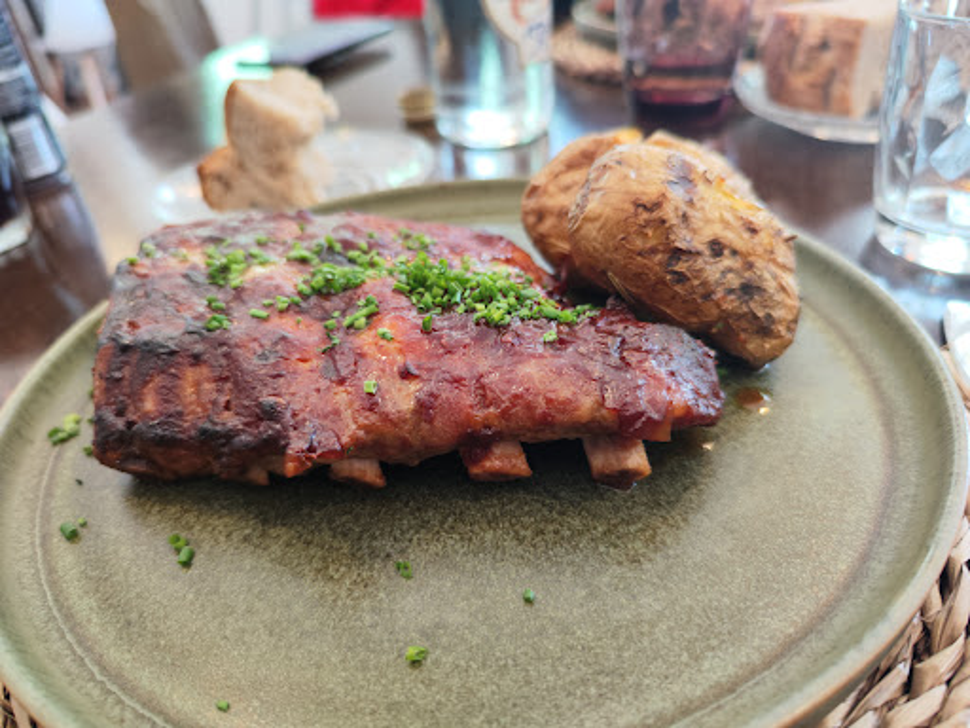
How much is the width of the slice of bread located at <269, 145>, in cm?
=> 6.4 cm
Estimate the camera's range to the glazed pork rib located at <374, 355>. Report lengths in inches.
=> 12.3 in
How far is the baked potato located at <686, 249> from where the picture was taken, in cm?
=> 31.9 cm
